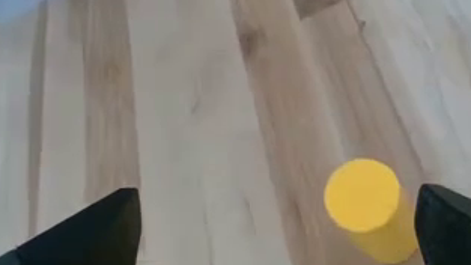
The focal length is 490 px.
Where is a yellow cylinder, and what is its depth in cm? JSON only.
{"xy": [366, 208], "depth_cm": 18.6}
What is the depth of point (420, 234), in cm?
10.3
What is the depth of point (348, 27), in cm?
30.1
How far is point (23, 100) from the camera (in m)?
0.424
